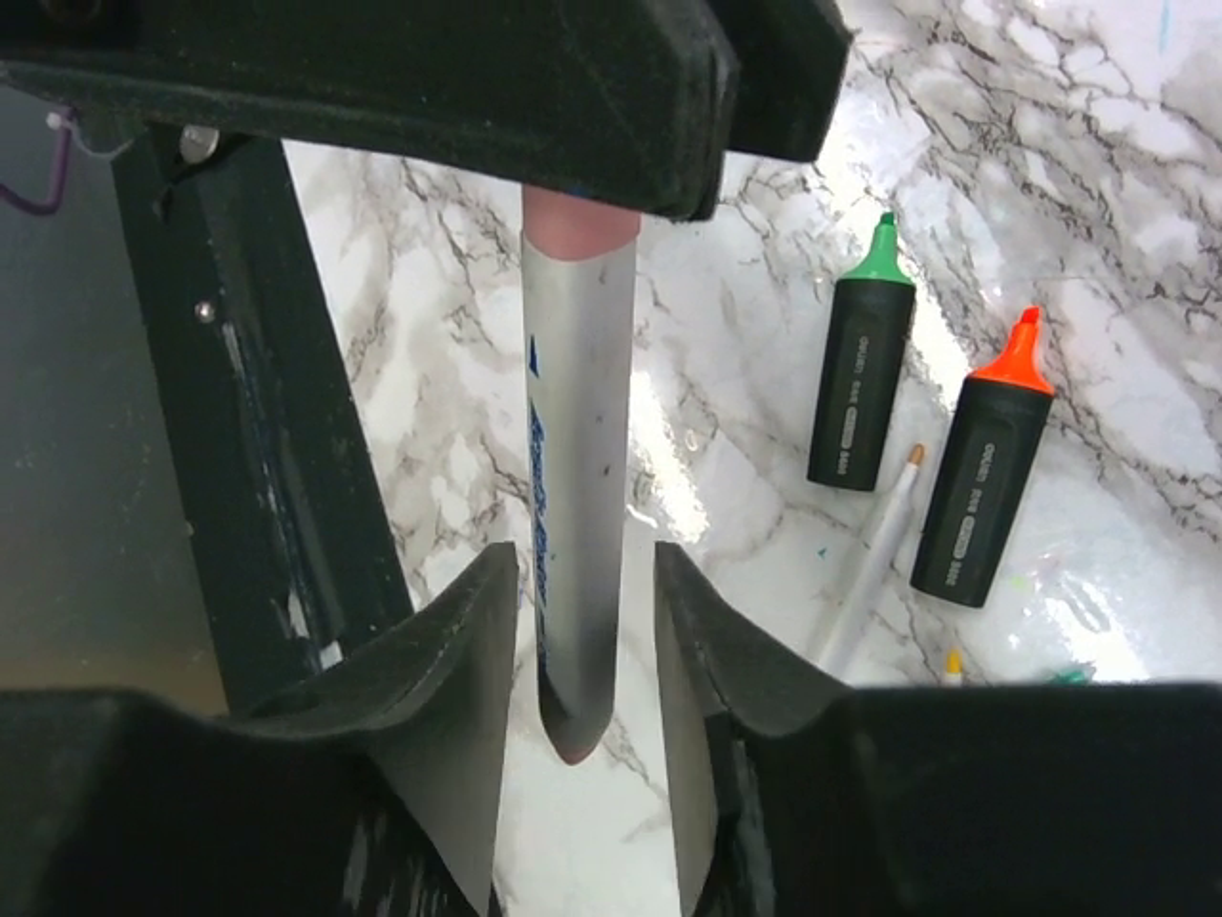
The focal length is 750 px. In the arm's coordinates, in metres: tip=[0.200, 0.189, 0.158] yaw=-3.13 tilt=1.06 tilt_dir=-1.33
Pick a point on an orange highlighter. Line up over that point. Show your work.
Orange highlighter: pixel (1003, 409)
Spot straight below the gripper: (747, 564)
Gap right in the picture: about 0.089 m
Gap up in the picture: about 0.048 m
Picture right, in the arm's axes = (cos(yaw), sin(yaw)) = (cos(-3.13), sin(-3.13)) = (-1.000, -0.012)
Picture up, in the arm's axes = (-sin(yaw), cos(yaw)) = (0.012, -1.000)
Move = gap right * picture right + gap up * picture up = 0.089 * (-1.000, -0.012) + 0.048 * (0.012, -1.000) = (-0.088, -0.049) m
Target = tip + move = (0.200, 0.189) + (-0.088, -0.049) = (0.112, 0.140) m
Distance to move = sqrt((-0.088)^2 + (-0.049)^2) = 0.101 m
Lined up already (within 0.02 m)? 0.101 >= 0.02, so no
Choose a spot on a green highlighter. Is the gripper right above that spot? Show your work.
Green highlighter: pixel (875, 297)
Spot straight below the gripper: (747, 564)
Gap right in the picture: about 0.052 m
Gap up in the picture: about 0.090 m
Picture right, in the arm's axes = (cos(yaw), sin(yaw)) = (cos(-3.13), sin(-3.13)) = (-1.000, -0.012)
Picture up, in the arm's axes = (-sin(yaw), cos(yaw)) = (0.012, -1.000)
Move = gap right * picture right + gap up * picture up = 0.052 * (-1.000, -0.012) + 0.090 * (0.012, -1.000) = (-0.051, -0.091) m
Target = tip + move = (0.200, 0.189) + (-0.051, -0.091) = (0.149, 0.098) m
Distance to move = sqrt((-0.051)^2 + (-0.091)^2) = 0.104 m
Lined up (within 0.02 m)? 0.104 >= 0.02, so no
